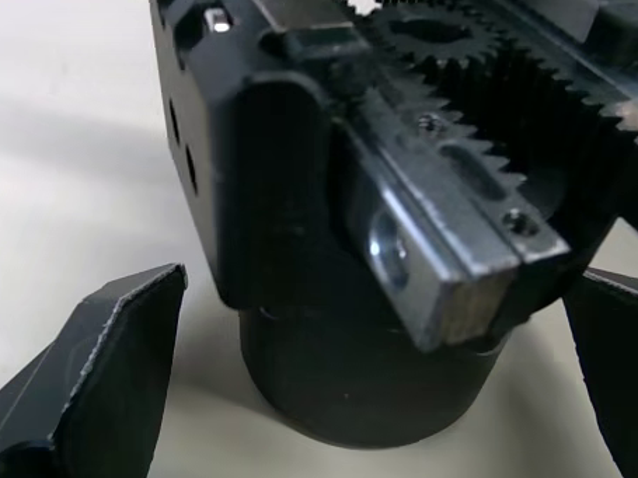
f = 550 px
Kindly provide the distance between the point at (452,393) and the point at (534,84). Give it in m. 0.047m
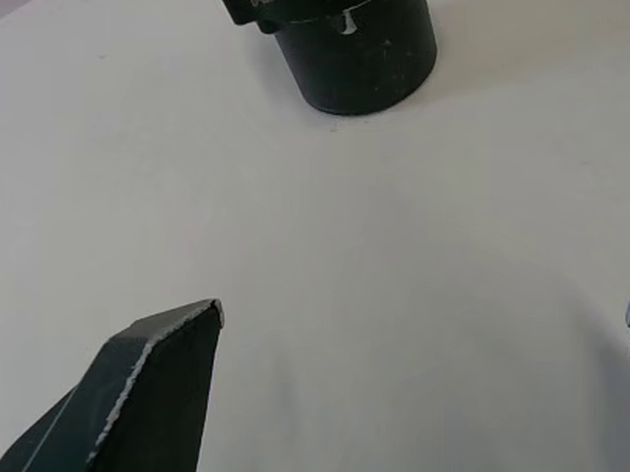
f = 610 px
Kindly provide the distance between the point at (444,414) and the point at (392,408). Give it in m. 0.012m
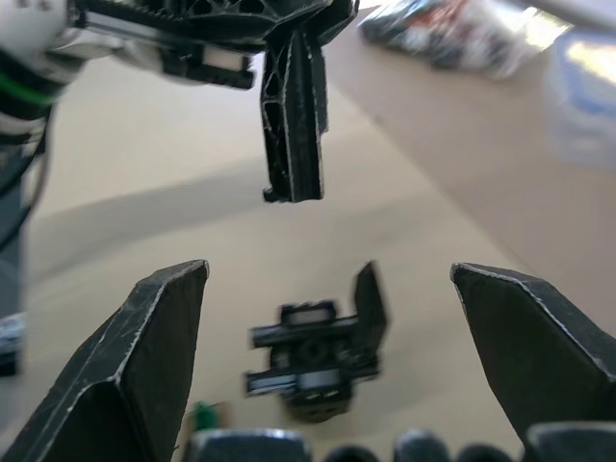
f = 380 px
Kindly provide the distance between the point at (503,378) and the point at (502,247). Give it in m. 0.300m
